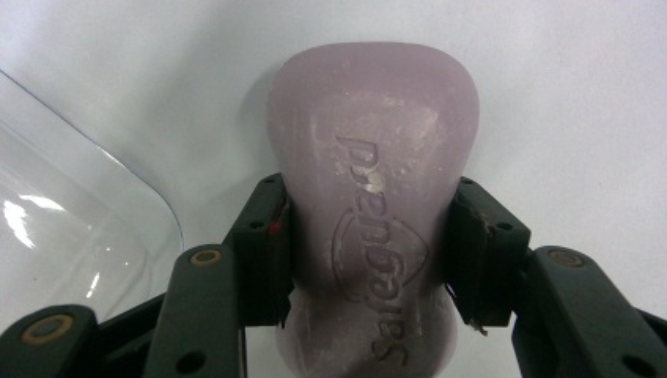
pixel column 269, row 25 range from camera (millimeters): 97
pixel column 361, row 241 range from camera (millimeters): 79
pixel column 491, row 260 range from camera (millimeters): 72
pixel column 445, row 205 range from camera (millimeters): 83
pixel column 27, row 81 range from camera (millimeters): 100
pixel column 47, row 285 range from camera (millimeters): 116
